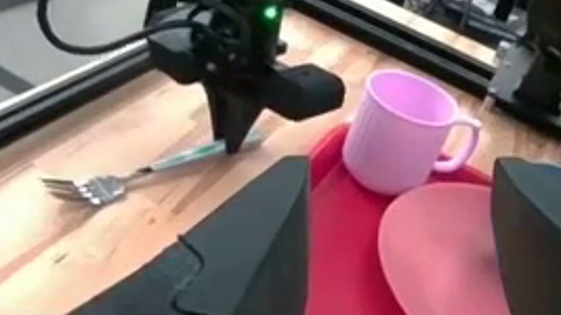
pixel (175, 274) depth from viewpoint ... 7.1 centimetres
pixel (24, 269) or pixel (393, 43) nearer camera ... pixel (24, 269)
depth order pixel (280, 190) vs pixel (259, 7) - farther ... pixel (259, 7)
